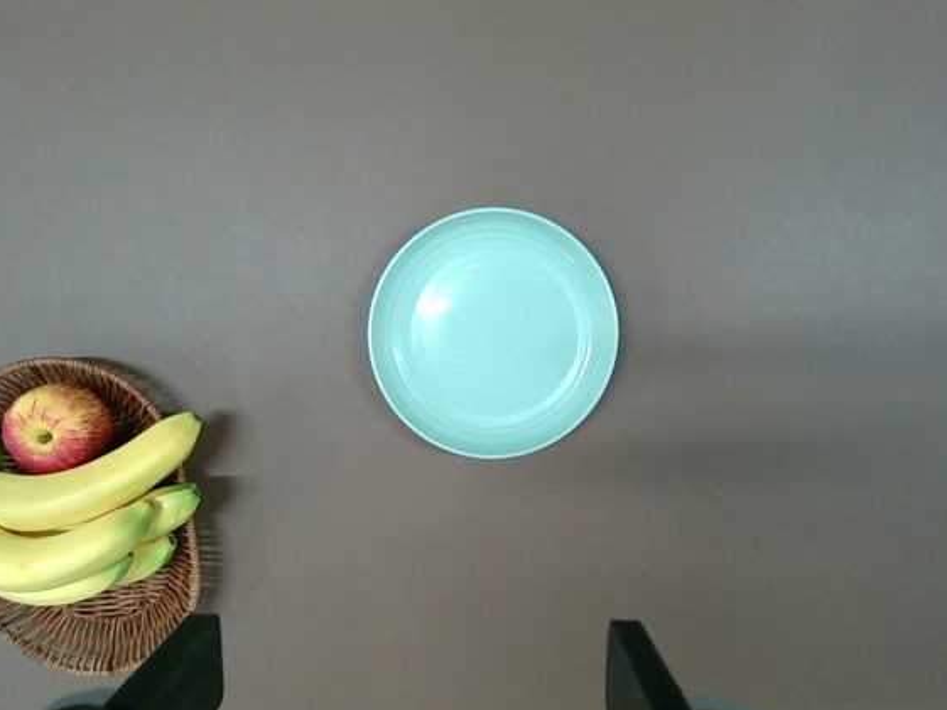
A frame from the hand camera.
Operator: How far left/right must the TCP travel to sit in line with the plate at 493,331? In inches, please. Format: JSON Count right as positive.
Robot: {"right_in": 1.5}
Operator: The plate: how far in front of the fingers, along the direction the hand points? In inches, please. Format: JSON
Robot: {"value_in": 15.1}
Operator: As seen by the hand camera, should the hand move up or down to line up on the plate? Format: JSON
Robot: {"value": "up"}
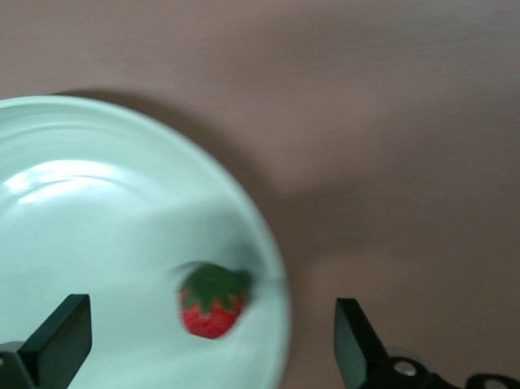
Operator: How far left/right must the TCP travel to sit in line with the plate at 24,224? In inches, please. Format: JSON Use signs: + is right.
Robot: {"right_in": -3.7}
Operator: The plate at 24,224: how far in front of the fingers, along the direction the hand points? In inches, please. Format: JSON
Robot: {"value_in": 1.4}
Operator: As seen by the hand camera, should the hand move up or down to line up on the plate at 24,224? Format: JSON
Robot: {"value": "up"}
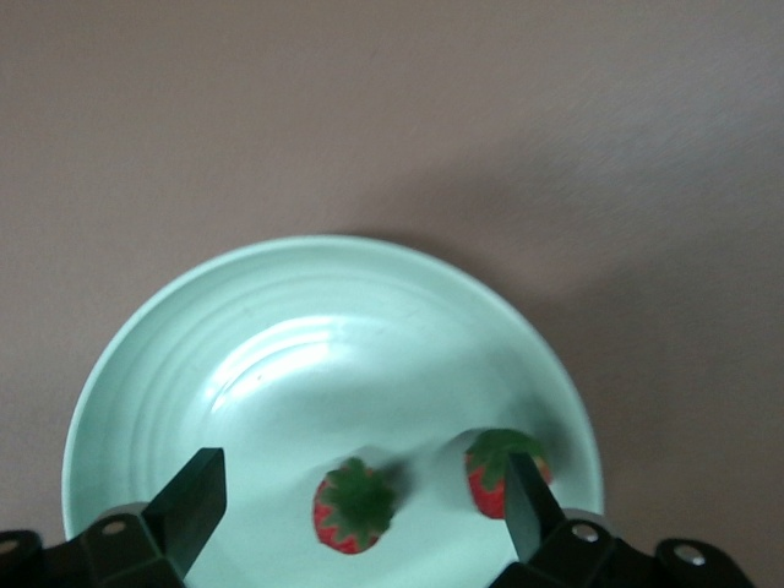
Operator: How far left/right must the TCP travel to sit in line with the plate at 184,342? In inches, please. Format: JSON Positive means right.
Robot: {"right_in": -2.8}
Operator: The plate at 184,342: how far in front of the fingers, along the direction the hand points? In inches, please. Format: JSON
Robot: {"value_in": 1.0}
Operator: As seen by the hand camera, should the hand move up or down to line up on the plate at 184,342? Format: JSON
Robot: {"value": "up"}
